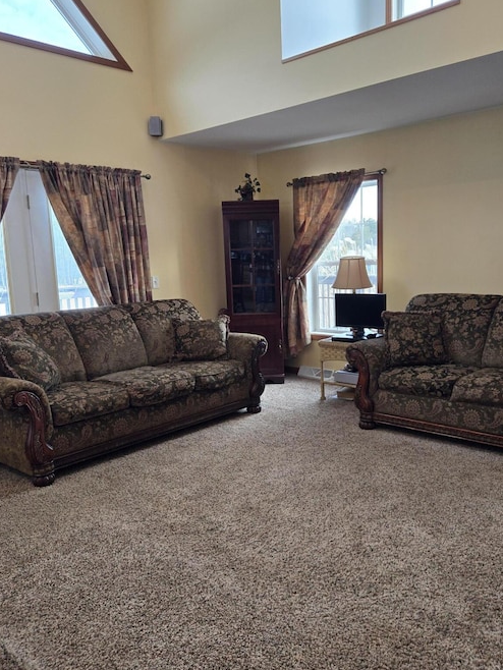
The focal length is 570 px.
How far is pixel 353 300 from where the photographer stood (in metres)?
5.45

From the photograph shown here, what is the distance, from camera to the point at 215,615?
2.19 m

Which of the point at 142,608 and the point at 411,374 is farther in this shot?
the point at 411,374

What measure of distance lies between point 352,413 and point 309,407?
1.45 feet

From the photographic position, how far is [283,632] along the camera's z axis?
6.76 feet

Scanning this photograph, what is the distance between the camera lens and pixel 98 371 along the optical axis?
14.8 feet

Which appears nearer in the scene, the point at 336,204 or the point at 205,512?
the point at 205,512

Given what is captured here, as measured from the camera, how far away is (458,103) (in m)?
4.56

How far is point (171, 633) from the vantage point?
2.09 metres

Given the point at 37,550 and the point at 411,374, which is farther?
the point at 411,374

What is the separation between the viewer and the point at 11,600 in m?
2.36

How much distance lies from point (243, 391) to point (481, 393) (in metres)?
1.98

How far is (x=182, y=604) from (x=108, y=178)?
4.06 meters

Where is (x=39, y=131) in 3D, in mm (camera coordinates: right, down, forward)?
(-1777, -1703, 4861)

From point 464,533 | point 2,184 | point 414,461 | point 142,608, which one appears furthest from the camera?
point 2,184

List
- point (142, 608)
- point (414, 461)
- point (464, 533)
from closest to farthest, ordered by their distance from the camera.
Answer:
1. point (142, 608)
2. point (464, 533)
3. point (414, 461)

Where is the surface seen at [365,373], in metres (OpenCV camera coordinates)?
(0.90, 0.30, 4.45)

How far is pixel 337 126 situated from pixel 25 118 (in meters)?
2.73

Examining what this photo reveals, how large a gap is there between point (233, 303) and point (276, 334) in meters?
0.58

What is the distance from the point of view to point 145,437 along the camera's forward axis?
13.8ft

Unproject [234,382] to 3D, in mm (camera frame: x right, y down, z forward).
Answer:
(-140, 402, 4816)

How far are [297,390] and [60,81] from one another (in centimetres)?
357

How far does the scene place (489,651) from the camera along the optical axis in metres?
1.90
